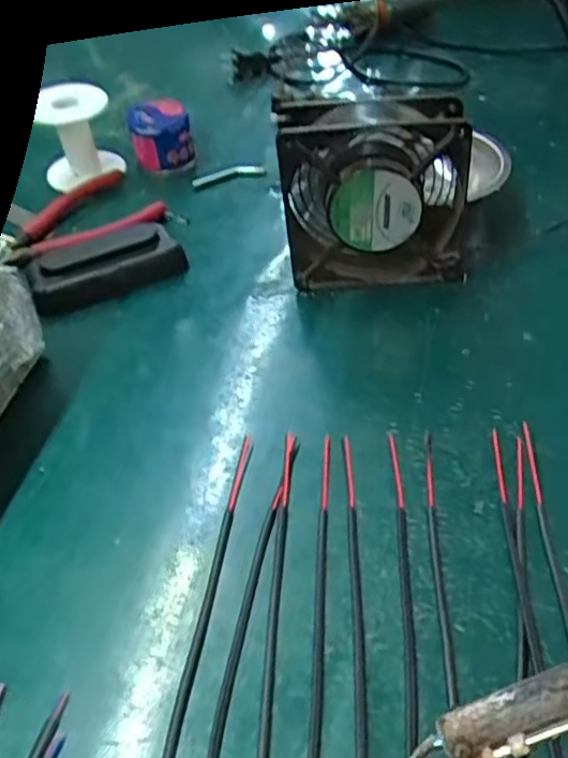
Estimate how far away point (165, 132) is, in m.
0.58
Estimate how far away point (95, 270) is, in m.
0.47
